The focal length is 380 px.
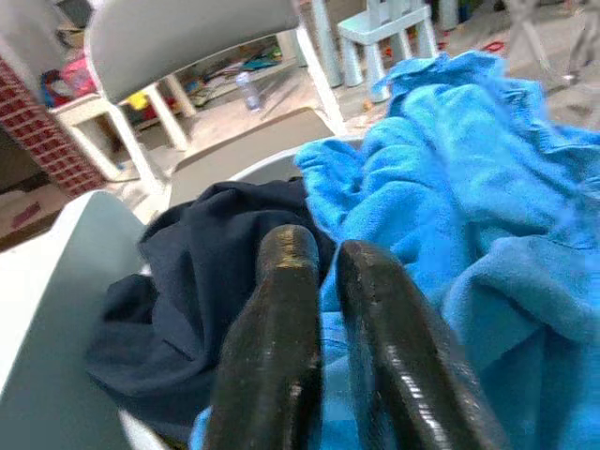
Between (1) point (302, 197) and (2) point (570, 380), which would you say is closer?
(2) point (570, 380)

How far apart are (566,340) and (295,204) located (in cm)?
15.4

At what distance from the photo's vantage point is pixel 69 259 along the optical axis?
30.8cm

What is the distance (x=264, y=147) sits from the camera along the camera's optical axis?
799 mm

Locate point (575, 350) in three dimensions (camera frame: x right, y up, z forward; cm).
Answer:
(8.7, -4.0, 12.0)

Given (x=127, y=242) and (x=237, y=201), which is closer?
(x=237, y=201)

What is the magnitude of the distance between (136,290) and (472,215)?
0.25 meters

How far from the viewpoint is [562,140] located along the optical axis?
190 mm

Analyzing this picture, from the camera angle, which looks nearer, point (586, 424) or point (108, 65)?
point (586, 424)

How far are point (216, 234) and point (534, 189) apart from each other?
157 millimetres

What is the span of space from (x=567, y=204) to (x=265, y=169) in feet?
0.92

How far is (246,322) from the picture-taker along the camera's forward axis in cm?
6.6

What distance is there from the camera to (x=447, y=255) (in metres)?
0.16

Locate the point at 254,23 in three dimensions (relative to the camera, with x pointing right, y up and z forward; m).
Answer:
(-0.097, 0.404, 0.755)

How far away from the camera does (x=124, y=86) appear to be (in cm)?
75.5

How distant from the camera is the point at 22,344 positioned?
0.784 feet

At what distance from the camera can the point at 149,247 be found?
0.22 meters
